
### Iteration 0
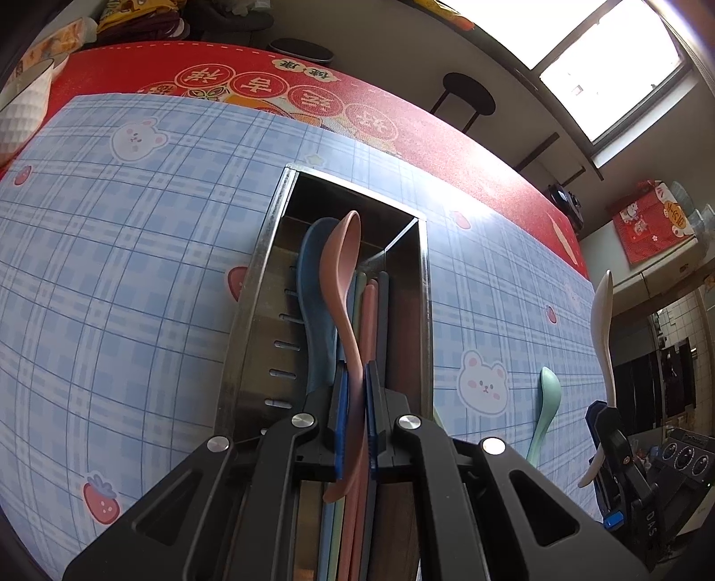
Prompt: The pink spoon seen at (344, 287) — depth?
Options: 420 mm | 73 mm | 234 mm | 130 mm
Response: 130 mm

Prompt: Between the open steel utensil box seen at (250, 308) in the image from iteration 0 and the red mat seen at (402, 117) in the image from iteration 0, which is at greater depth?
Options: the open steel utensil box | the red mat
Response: the red mat


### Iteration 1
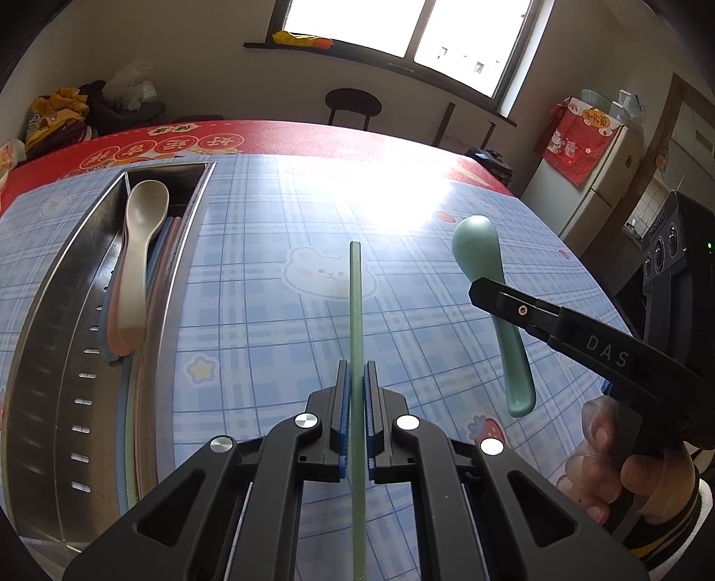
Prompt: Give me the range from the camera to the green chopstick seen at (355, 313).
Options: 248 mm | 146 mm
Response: 146 mm

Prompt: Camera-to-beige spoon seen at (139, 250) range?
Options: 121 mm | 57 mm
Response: 121 mm

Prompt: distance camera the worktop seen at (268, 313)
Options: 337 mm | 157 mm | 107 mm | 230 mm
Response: 157 mm


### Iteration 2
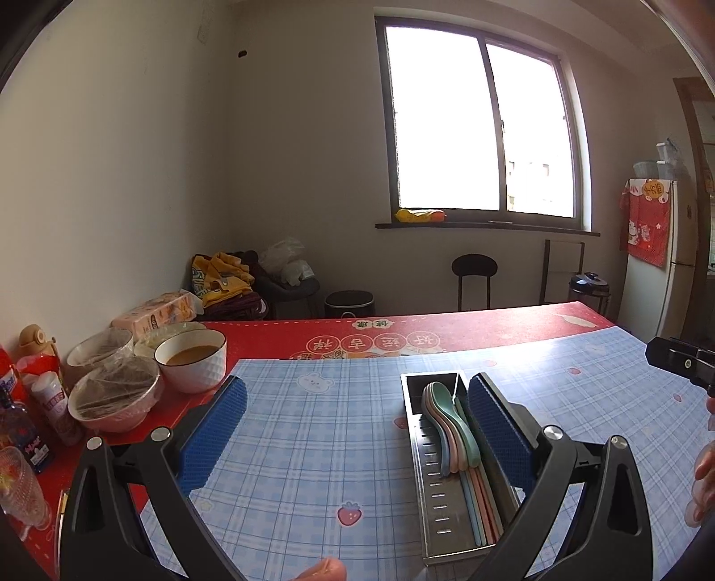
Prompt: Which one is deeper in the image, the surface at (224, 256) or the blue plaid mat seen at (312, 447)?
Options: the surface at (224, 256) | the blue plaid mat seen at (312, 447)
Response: the surface at (224, 256)

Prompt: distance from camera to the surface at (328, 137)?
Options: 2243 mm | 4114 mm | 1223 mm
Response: 1223 mm

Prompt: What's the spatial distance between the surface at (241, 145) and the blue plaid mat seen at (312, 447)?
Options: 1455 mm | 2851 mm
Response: 1455 mm

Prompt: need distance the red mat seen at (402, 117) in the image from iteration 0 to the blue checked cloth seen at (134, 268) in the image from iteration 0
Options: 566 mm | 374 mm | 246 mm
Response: 374 mm

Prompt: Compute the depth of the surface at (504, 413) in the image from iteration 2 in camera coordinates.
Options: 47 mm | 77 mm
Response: 77 mm

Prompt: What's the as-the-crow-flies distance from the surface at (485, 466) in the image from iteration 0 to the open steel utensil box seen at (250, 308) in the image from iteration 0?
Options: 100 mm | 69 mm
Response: 100 mm

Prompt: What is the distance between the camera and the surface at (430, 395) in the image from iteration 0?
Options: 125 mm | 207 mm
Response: 125 mm

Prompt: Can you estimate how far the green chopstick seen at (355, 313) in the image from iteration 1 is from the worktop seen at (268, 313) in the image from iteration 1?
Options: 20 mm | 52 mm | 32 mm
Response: 52 mm

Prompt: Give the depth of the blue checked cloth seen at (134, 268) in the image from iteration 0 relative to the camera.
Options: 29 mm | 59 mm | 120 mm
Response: 120 mm

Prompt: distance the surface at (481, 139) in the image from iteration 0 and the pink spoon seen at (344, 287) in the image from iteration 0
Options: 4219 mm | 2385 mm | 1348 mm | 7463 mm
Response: 1348 mm

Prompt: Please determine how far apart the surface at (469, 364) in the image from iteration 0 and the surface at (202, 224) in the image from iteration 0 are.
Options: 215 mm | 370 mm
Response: 215 mm

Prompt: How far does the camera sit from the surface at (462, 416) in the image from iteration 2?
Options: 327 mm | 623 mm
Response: 327 mm

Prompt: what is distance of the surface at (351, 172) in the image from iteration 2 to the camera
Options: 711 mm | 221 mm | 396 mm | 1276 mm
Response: 1276 mm

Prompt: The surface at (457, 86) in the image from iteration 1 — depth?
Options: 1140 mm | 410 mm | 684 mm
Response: 1140 mm

